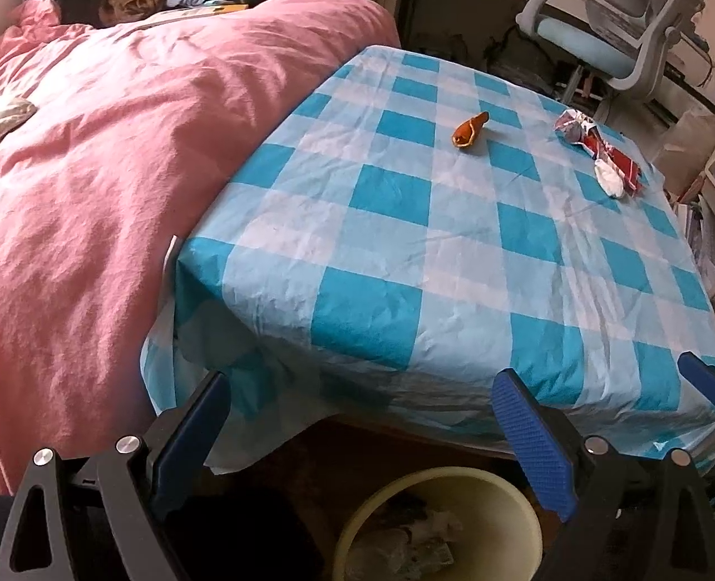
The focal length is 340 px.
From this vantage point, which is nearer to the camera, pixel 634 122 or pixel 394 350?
pixel 394 350

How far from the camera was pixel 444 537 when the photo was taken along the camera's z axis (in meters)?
0.393

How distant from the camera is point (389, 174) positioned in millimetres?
248

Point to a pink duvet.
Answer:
[72, 185]

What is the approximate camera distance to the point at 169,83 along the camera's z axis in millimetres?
226

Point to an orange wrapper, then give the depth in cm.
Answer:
[470, 130], 28.5 cm

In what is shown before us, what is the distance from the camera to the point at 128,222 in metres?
0.173

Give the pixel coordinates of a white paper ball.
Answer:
(609, 179)

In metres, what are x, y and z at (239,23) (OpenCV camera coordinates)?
(-0.156, -0.347, 0.327)

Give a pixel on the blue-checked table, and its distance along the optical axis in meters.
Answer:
(417, 262), 0.201 meters

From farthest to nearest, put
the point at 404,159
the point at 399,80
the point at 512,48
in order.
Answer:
the point at 512,48, the point at 399,80, the point at 404,159

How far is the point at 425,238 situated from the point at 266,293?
104 millimetres

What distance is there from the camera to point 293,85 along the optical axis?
298 millimetres

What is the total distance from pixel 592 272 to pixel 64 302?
0.356m

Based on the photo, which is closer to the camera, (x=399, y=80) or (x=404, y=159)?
(x=404, y=159)

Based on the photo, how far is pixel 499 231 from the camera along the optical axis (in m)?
0.230

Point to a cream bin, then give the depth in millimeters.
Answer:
(437, 551), 375 millimeters

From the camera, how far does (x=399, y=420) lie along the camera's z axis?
0.279 meters

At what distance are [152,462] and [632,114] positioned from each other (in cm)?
132.4

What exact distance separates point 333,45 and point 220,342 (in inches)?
16.39

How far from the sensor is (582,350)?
177 millimetres

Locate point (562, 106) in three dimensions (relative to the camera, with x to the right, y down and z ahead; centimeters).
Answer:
(32.9, -29.2, 41.8)
